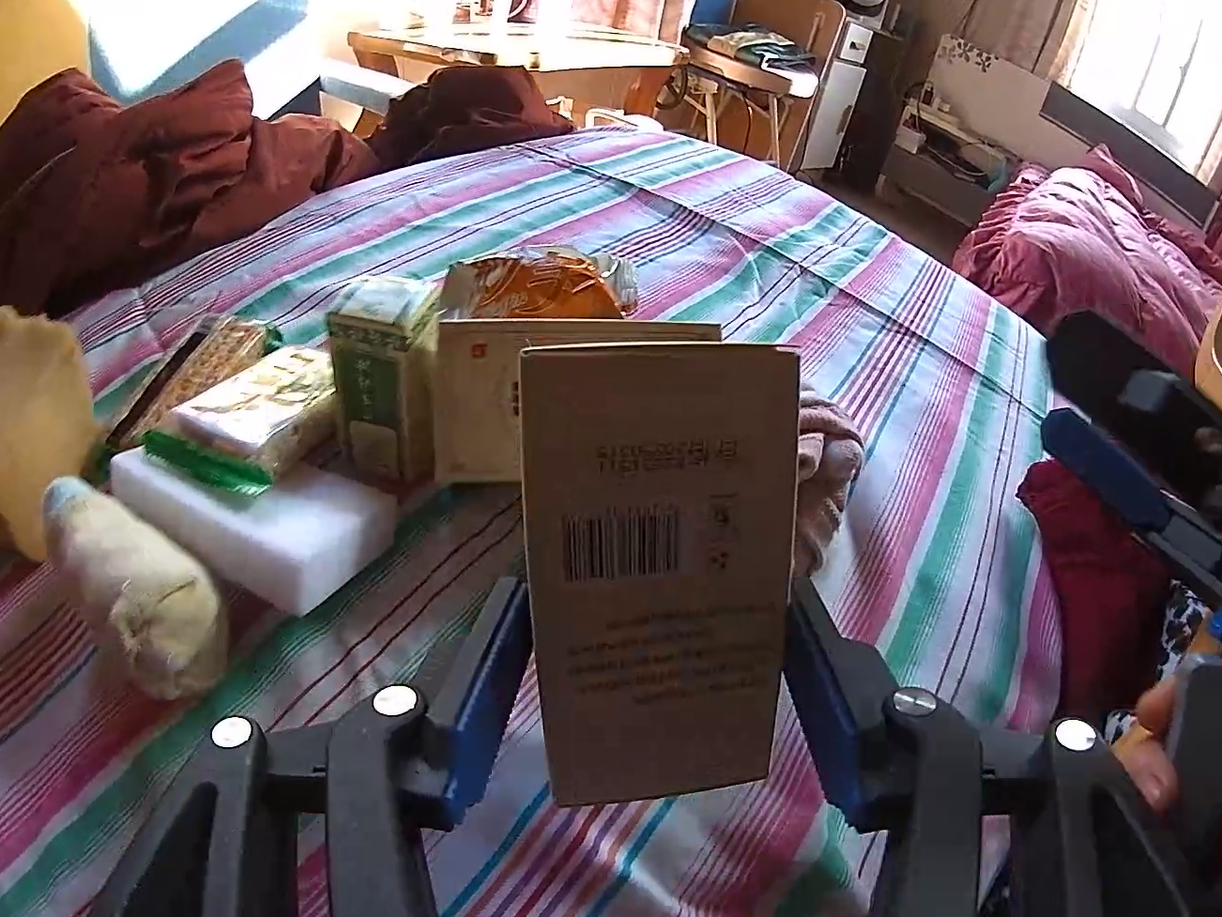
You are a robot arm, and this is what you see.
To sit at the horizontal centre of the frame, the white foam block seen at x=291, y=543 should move right.
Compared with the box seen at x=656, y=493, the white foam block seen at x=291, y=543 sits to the left in the photo.
